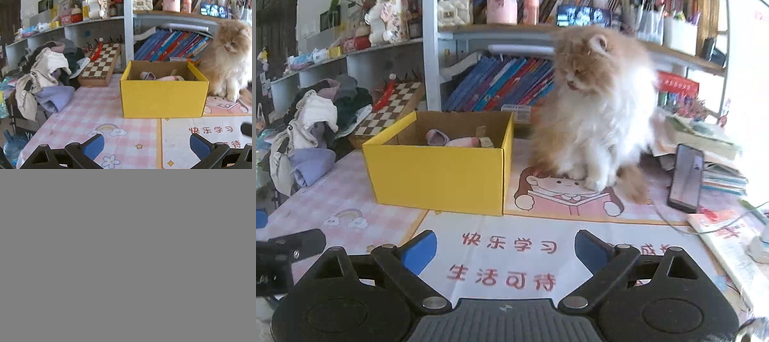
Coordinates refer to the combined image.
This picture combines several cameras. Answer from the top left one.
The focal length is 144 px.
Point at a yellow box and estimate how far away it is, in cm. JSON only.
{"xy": [164, 98], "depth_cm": 37.8}
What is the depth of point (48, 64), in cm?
45.3
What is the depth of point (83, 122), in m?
0.394
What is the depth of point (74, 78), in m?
0.583
